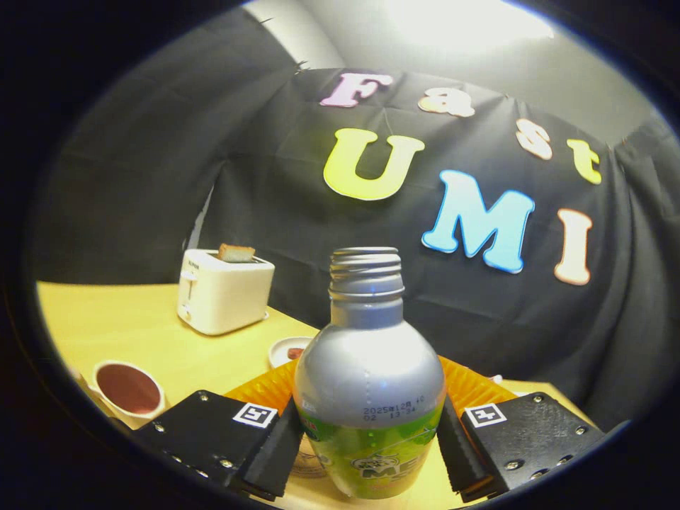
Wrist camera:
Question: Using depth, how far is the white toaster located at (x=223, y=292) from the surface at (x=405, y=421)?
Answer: 41.8 centimetres

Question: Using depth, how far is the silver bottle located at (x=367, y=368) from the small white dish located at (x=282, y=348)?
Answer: 37.4 centimetres

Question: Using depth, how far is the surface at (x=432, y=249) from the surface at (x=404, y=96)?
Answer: 77.6 centimetres

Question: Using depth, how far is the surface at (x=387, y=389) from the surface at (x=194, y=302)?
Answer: 42.8 centimetres

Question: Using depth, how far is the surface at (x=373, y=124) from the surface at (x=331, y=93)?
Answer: 38.1 centimetres

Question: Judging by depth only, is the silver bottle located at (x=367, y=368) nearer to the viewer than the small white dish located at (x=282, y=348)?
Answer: Yes

